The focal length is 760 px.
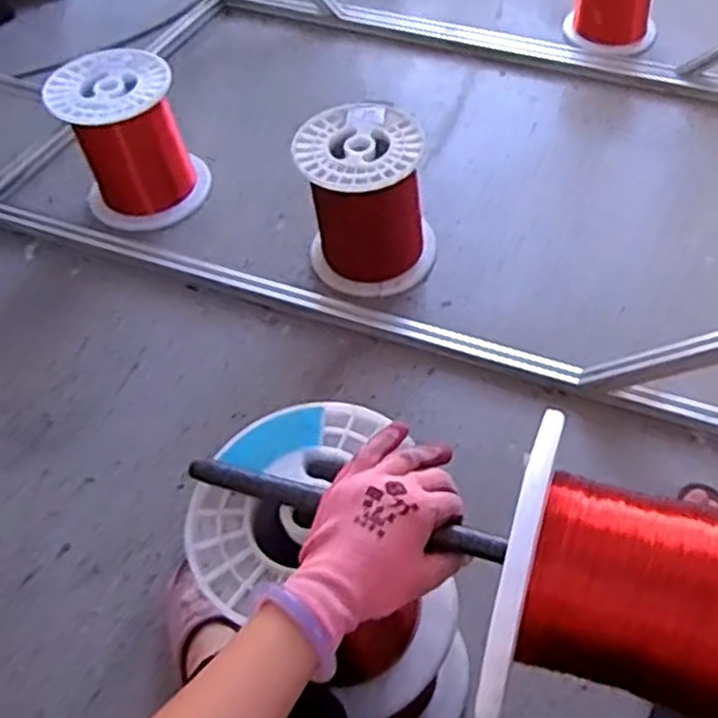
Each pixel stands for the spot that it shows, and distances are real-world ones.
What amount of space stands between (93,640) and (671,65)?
146.7 cm

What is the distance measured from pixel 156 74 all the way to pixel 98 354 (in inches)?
18.19

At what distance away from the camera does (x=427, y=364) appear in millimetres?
1136

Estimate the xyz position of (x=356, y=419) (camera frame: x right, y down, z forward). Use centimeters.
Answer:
(0.1, 4.6, 60.5)

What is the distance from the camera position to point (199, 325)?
1.25 m

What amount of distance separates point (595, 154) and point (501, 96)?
0.25 m

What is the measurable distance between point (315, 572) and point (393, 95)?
125.0 cm

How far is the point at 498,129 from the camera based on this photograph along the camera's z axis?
146.1 cm

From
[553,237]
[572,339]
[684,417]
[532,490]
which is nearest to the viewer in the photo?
[532,490]

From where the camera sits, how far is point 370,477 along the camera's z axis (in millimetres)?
527

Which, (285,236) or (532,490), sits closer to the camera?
(532,490)

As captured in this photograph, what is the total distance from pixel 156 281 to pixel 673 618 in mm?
1063

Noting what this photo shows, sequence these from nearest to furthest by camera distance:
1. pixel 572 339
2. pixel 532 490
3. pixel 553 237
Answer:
1. pixel 532 490
2. pixel 572 339
3. pixel 553 237

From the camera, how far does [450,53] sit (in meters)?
1.62

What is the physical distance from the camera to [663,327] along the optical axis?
3.744 ft

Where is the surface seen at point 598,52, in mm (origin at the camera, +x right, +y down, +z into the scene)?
(534, -685, 1586)

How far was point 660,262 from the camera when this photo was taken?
1.22 m

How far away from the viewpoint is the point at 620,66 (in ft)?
5.06

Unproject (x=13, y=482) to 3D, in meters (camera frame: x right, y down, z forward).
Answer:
(-0.460, 0.162, 1.141)

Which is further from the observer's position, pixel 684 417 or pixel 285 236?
pixel 285 236

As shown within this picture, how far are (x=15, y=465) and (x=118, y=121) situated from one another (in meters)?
0.54

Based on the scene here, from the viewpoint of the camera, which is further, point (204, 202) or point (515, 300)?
point (204, 202)

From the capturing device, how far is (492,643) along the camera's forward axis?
1.404 ft
